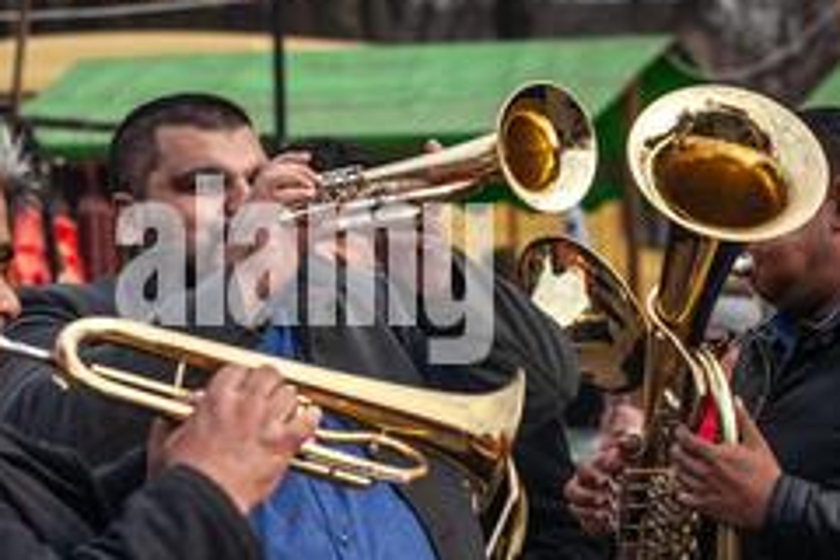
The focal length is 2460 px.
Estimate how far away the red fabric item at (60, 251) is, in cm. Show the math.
Edge pixels: (36, 206), (36, 285)
True size ≈ 26.7 cm
Size in pixels = 285 - 206 = 79 px
Depth = focal length · true size / size in pixels = 2460 · 26.7 / 79 = 831.4 cm
